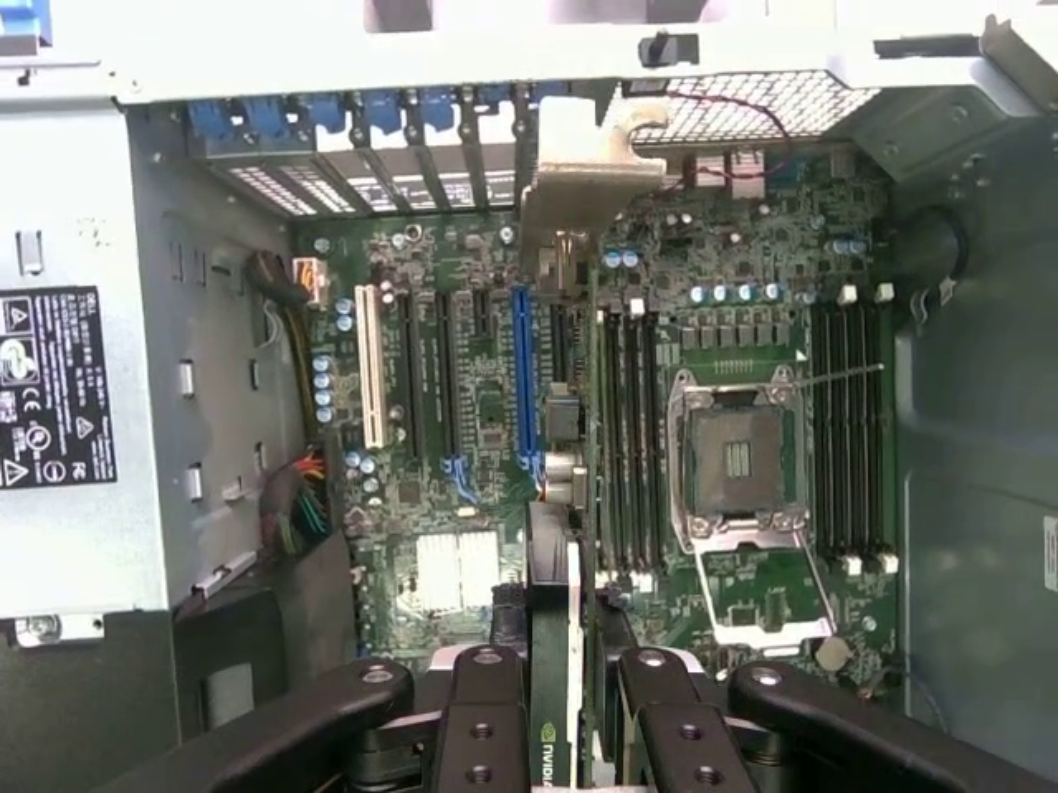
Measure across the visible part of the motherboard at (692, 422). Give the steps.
Real span ~ 31.0 cm
Edge pixels: (329, 439), (890, 414)
Span in the image = sqrt((890 - 329)**2 + (439 - 414)**2) = 562 px
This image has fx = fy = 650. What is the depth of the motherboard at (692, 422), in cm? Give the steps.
Distance from the camera = focal length * real span / span in the image = 650 * 31.0 / 562 = 35.9 cm
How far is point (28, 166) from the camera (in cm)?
20.5
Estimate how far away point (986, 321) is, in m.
0.289
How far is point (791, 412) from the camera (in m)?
0.360
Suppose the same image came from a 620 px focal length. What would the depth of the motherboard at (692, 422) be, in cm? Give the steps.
Distance from the camera = focal length * real span / span in the image = 620 * 31.0 / 562 = 34.2 cm
